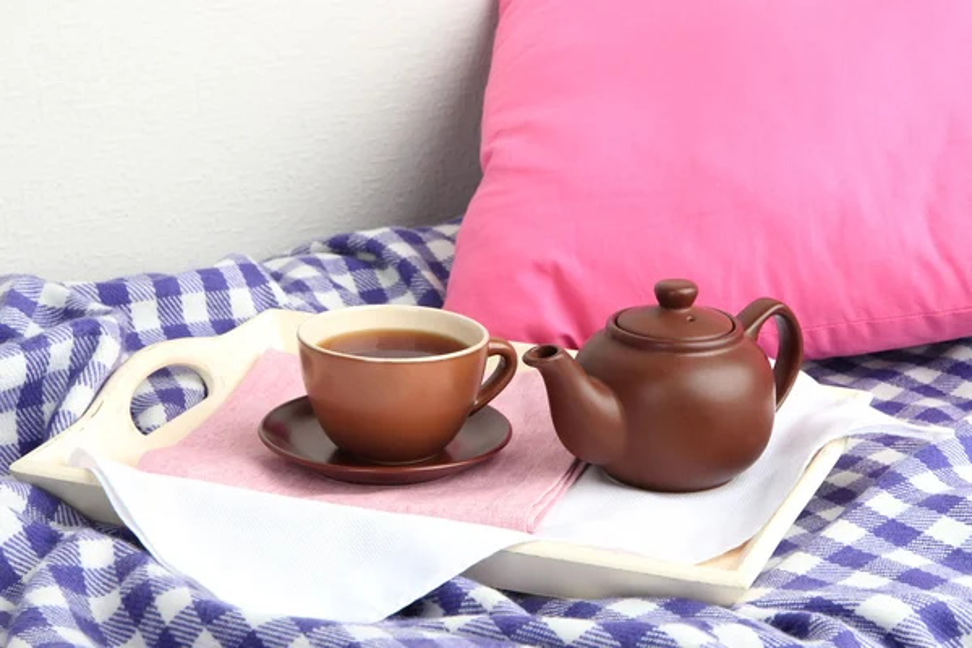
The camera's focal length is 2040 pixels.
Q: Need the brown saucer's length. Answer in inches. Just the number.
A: 5.5
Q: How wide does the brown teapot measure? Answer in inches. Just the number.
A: 5.6
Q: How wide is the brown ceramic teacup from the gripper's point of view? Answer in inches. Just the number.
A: 4.7
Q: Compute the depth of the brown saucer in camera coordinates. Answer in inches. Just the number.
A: 45.4
